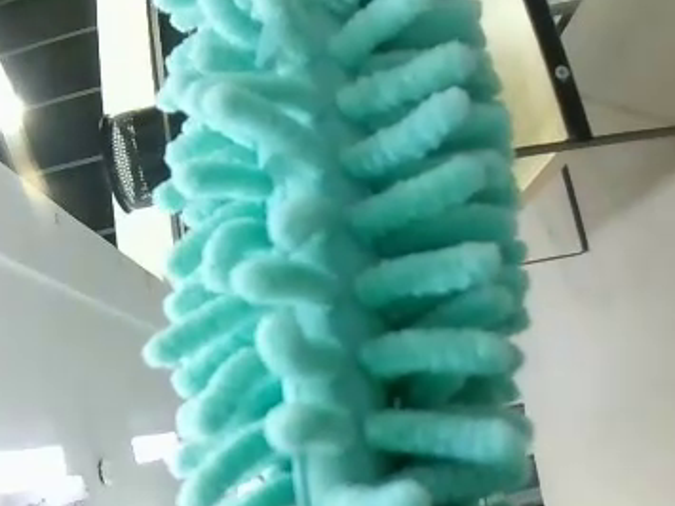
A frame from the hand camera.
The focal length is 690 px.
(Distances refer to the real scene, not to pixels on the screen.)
The distance from pixel column 97, row 86 to pixel column 103, row 75 is 12 cm.
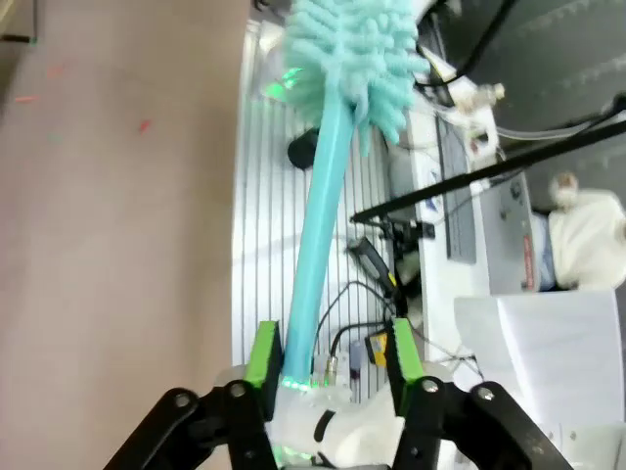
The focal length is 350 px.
The distance from pixel column 343, row 316 to pixel column 84, row 19 is 82 cm.
